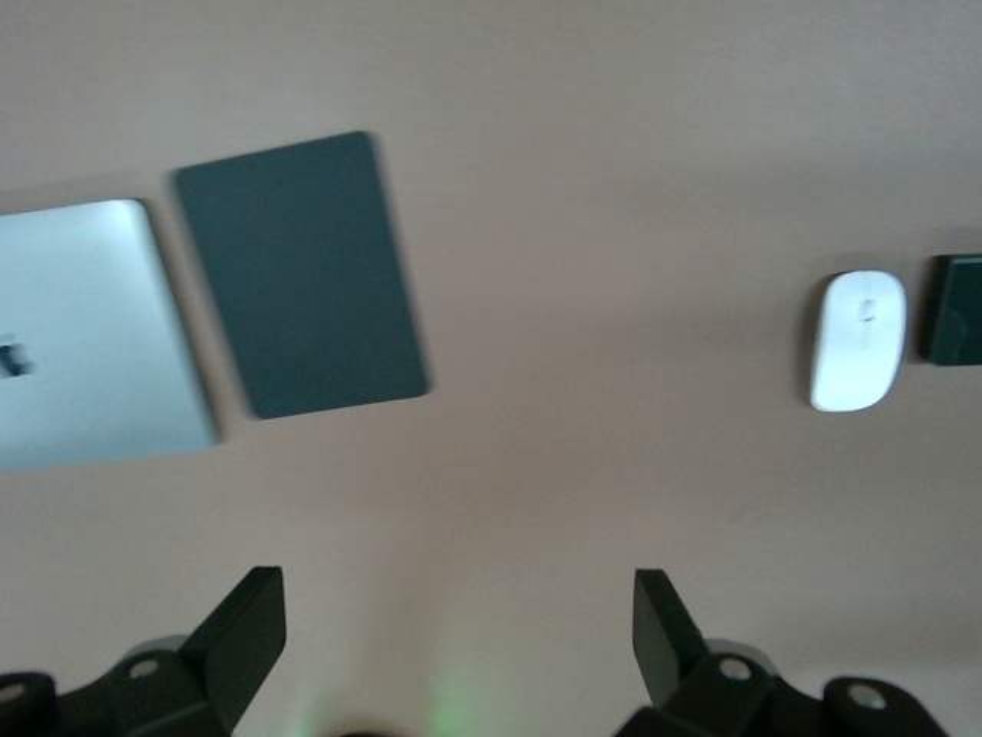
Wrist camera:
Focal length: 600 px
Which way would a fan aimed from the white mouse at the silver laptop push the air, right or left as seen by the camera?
left
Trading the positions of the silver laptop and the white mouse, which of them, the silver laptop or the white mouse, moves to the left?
the white mouse
